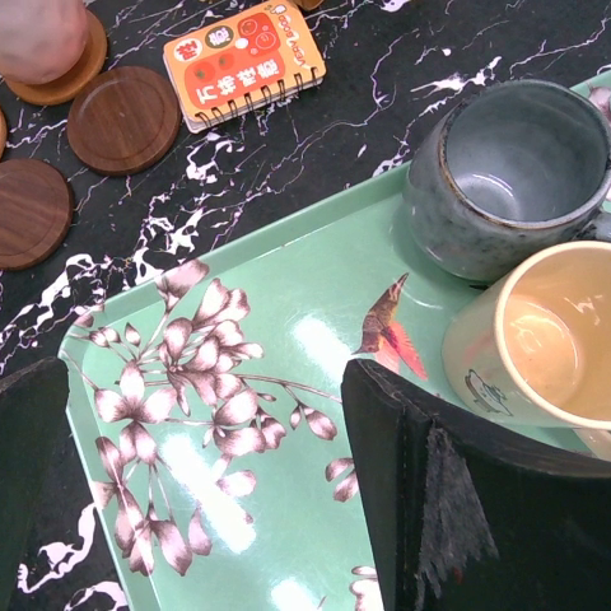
To blur out the grey mug at (x=512, y=175) for privacy, which half of the image should I blur, left or right? Answer: Right.
If the gripper slid straight sideways into the tan cup at (x=540, y=353), which side of the tan cup at (x=540, y=353), as the camera sees it, would not take the hit, left or right? Answer: Right.
